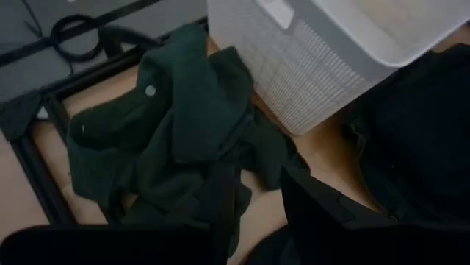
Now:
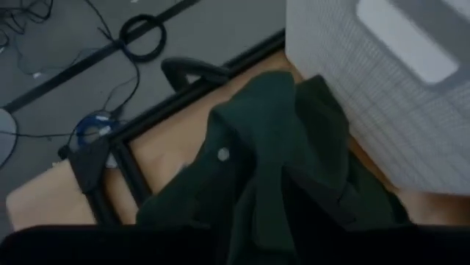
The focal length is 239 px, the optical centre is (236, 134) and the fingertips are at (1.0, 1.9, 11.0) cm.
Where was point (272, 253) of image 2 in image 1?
[189, 167]
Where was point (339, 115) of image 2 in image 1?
[246, 74]
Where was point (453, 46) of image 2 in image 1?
out of view
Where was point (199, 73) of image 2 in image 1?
[134, 42]
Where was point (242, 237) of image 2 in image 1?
[164, 153]
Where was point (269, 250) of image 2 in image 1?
[186, 164]
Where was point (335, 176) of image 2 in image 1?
[236, 105]
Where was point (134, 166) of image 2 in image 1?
[66, 120]
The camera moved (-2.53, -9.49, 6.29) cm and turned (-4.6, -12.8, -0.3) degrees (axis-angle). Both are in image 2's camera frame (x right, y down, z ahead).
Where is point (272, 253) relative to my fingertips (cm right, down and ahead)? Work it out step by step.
Same point in image 1: (189, 167)
Lens distortion: small
Corrected for the turn = (189, 167) rotated by (4.6, 12.8, 0.3) degrees = (243, 147)
Parallax in y = 147 − 253 = -106 px
Pixels from centre = 147 − 134 = 13 px
Depth = (focal length × move down − pixels from centre × move ahead) / parallax = (239 × (-9.49) − 13 × 6.29) / (-106) = (-2268.11 − 81.77) / (-106) = -2349.88 / (-106) = 22.2 cm
Right of the camera ≈ 3.4 cm
Down from the camera ≈ 11.2 cm
Offset = (right, down, depth) − fingertips = (3.4, 11.2, 22.2) − (1.0, 1.9, 11.0) = (2.4, 9.3, 11.2) cm
Is that point where the fingertips would close? no
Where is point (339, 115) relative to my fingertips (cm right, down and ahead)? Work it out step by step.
Same point in image 1: (246, 74)
Lens distortion: small
Corrected for the turn = (246, 74) rotated by (4.6, 12.8, 0.3) degrees = (302, 51)
Parallax in y = 51 − 115 = -64 px
Pixels from centre = 51 − 134 = -83 px
Depth = (focal length × move down − pixels from centre × move ahead) / parallax = (239 × (-9.49) − (-83) × 6.29) / (-64) = (-2268.11 − (-522.07)) / (-64) = -1746.04 / (-64) = 27.3 cm
Right of the camera = (x − centre x) × depth / focal length = (339 − 236) × 27.3 / 239 = 11.8 cm
Down from the camera = (y − centre y) × depth / focal length = (115 − 134) × 27.3 / 239 = -2.2 cm
Offset = (right, down, depth) − fingertips = (11.8, -2.2, 27.3) − (1.0, 1.9, 11.0) = (10.8, -4.1, 16.3) cm
Is that point where the fingertips would close? no
